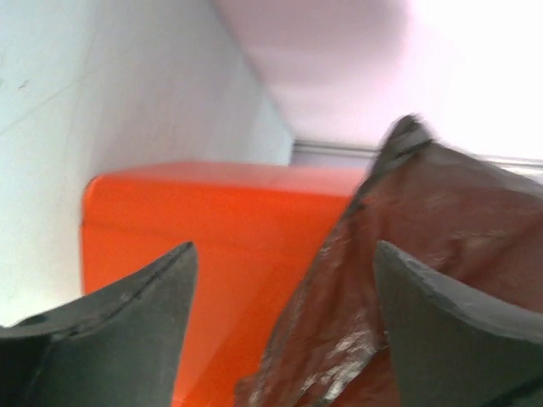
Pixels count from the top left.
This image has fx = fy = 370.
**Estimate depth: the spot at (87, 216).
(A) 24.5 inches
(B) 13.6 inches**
B

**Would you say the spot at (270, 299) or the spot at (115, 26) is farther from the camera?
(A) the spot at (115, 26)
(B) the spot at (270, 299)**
A

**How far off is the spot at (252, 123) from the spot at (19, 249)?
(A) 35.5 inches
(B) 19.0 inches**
B

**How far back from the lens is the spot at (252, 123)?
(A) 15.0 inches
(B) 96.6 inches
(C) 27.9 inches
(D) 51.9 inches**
C

